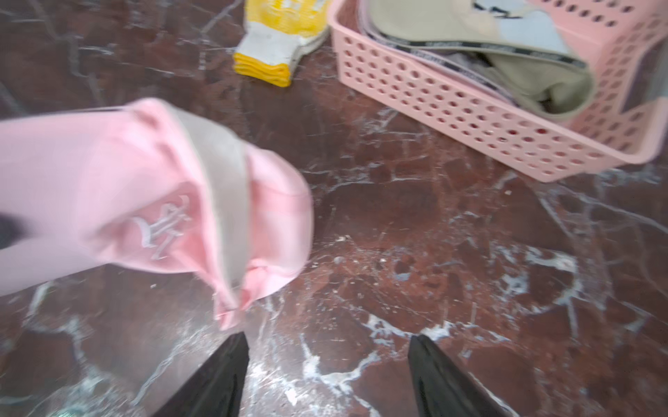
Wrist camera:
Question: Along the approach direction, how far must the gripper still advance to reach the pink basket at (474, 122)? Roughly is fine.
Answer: Approx. 0.19 m.

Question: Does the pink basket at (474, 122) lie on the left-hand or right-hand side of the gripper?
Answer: Right.

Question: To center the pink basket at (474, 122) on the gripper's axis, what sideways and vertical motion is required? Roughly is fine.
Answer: 0.15 m to the right and 0.06 m up.

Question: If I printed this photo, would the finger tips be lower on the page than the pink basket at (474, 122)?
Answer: Yes.

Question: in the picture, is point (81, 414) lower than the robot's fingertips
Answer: Yes.

